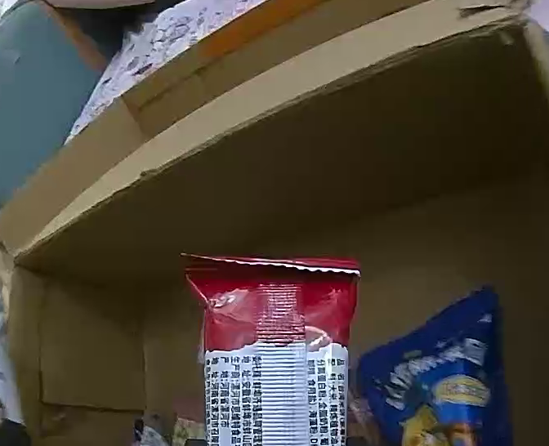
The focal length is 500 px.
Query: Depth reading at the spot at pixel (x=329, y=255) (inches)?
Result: 10.3
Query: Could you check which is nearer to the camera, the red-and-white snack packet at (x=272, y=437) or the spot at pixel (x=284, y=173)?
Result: red-and-white snack packet at (x=272, y=437)
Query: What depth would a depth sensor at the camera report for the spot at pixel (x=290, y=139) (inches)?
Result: 7.4
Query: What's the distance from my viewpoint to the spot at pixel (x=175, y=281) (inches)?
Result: 12.2
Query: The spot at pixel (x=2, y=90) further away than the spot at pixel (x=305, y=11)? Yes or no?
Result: yes
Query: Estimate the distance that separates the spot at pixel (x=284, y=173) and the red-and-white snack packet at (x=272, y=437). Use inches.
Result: 4.9
